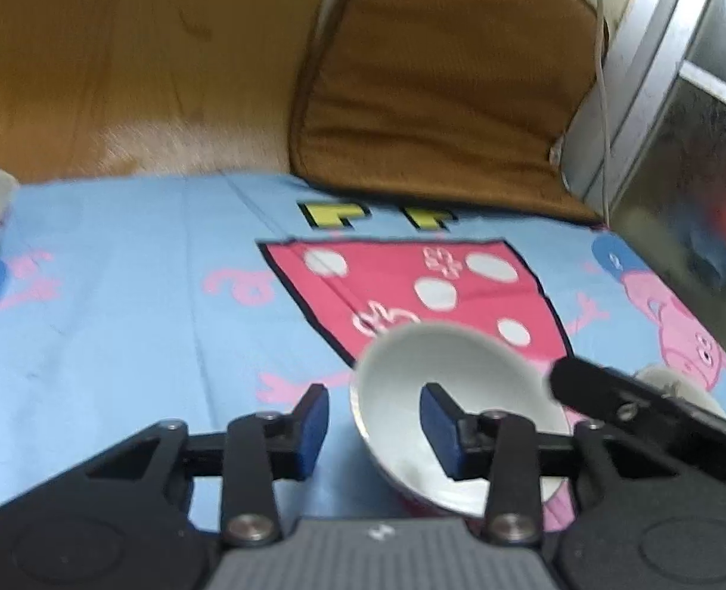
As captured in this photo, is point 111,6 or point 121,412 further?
point 111,6

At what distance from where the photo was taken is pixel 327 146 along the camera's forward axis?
39.1 cm

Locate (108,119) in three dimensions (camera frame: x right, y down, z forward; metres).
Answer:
(-0.214, -0.145, 0.306)

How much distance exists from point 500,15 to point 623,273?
0.28 metres

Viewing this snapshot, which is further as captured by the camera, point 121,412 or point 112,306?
point 112,306

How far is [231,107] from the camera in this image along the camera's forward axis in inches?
14.13

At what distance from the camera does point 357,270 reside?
0.27 meters

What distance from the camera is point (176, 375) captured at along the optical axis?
0.586ft

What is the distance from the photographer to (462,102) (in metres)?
0.43

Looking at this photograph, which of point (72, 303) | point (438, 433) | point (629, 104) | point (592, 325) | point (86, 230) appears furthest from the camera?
point (629, 104)

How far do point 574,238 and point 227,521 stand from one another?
1.389 feet

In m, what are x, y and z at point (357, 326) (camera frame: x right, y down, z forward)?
(-0.003, 0.016, 0.234)

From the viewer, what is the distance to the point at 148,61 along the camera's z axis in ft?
0.98

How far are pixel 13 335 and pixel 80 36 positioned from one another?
0.25m

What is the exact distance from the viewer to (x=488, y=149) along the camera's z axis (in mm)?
476

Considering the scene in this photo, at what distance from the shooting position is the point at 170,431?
0.290ft

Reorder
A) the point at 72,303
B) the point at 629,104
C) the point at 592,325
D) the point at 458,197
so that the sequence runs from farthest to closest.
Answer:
1. the point at 629,104
2. the point at 458,197
3. the point at 592,325
4. the point at 72,303

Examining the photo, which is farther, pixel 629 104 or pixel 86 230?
pixel 629 104

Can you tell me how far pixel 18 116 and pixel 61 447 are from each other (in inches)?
11.51

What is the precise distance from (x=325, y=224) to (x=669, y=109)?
0.50 m

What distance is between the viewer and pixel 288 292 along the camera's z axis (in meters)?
0.24

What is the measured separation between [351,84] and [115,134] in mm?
213

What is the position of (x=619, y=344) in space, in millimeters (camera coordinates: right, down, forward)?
(186, 36, 286)
